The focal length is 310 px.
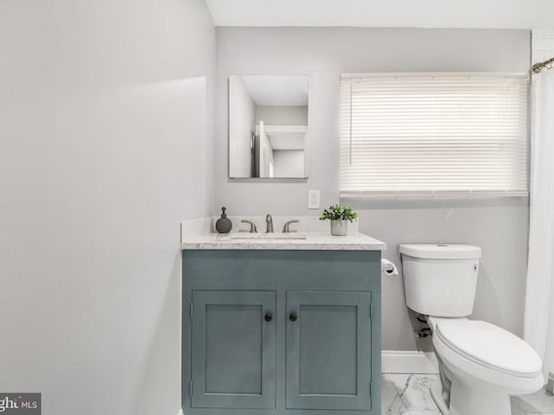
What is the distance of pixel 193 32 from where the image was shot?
1.65 metres

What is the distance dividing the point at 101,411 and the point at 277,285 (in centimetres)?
82

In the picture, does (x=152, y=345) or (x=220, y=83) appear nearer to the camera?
(x=152, y=345)

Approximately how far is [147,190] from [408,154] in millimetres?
1674

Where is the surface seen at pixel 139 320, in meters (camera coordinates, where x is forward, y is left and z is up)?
(1.11, 0.48, -0.39)

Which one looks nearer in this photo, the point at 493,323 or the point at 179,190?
the point at 179,190

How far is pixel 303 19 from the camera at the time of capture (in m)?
2.03

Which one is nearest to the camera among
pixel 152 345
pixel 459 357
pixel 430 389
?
pixel 152 345

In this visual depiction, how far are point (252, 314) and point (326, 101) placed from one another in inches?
57.0

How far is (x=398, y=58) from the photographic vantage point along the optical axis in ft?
6.87

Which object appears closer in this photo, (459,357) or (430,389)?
(459,357)

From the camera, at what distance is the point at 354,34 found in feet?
6.89

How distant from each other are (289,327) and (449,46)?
6.84ft

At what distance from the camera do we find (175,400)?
57.3 inches

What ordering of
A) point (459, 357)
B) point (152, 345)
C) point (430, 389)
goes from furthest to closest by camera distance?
point (430, 389)
point (459, 357)
point (152, 345)

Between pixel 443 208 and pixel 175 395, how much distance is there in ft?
6.31

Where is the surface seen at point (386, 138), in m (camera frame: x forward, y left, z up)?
(2.09, -0.74, 0.47)

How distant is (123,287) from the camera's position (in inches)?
38.8

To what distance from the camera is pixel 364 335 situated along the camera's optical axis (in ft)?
4.85

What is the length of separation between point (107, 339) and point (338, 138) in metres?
1.73

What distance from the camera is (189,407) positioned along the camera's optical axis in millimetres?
1516

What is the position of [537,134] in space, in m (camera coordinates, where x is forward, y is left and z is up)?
(1.95, -1.66, 0.47)

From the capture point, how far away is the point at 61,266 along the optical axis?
0.72 metres
